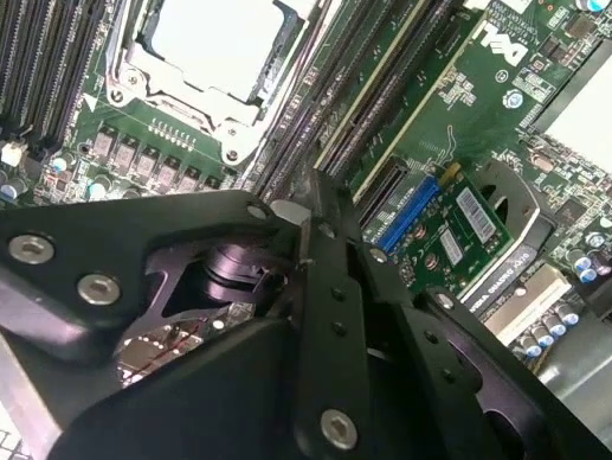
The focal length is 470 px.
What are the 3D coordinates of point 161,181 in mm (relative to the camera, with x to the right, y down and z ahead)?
(-67, -22, 216)

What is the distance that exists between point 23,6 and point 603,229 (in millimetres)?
278

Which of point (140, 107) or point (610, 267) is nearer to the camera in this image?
point (140, 107)

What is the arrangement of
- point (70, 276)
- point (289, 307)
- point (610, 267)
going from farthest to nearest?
point (610, 267), point (289, 307), point (70, 276)

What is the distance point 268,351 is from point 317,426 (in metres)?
0.020

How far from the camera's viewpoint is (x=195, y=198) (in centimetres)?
10.7

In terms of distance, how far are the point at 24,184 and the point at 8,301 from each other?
18.9 centimetres

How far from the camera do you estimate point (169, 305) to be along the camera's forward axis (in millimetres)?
101

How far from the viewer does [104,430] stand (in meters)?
0.055

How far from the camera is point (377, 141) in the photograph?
7.77 inches

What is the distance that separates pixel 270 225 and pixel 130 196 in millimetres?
134

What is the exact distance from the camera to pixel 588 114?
191 mm

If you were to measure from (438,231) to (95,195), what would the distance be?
15.9 cm

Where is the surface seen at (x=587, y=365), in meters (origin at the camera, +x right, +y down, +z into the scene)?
(0.147, 0.071, 0.248)

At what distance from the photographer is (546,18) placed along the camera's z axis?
183 millimetres

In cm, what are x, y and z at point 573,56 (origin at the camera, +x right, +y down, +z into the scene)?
(10.8, -7.0, 19.0)

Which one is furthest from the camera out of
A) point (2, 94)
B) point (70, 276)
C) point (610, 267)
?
point (610, 267)

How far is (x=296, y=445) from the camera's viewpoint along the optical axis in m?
0.060

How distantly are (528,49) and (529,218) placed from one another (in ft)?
0.260

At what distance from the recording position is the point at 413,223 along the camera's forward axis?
0.714 feet

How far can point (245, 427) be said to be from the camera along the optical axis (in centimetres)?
6.5

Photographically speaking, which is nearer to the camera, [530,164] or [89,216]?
[89,216]
